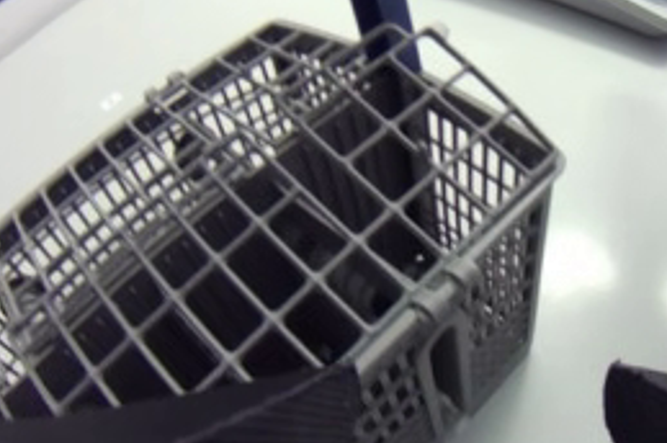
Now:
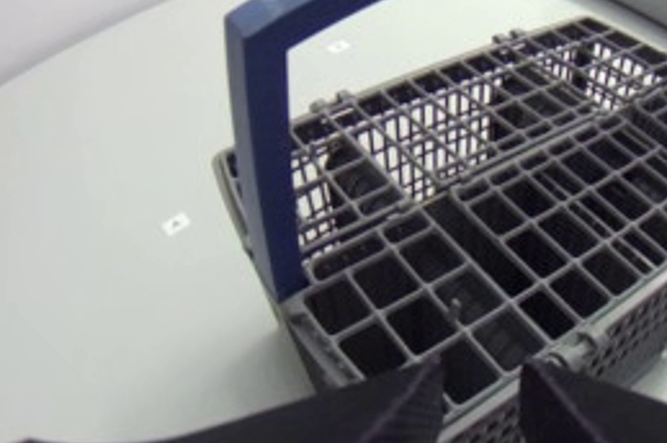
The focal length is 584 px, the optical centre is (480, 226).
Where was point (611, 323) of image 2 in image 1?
out of view
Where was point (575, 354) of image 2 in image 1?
out of view
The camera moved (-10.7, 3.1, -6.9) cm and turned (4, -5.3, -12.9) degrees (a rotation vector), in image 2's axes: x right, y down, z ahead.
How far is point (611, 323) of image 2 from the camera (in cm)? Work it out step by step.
Same point in image 1: out of view, so can't triangulate
Estimated depth ≈ 17.4 cm
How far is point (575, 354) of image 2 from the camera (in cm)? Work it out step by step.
Same point in image 1: out of view, so can't triangulate
Estimated depth ≈ 16.3 cm
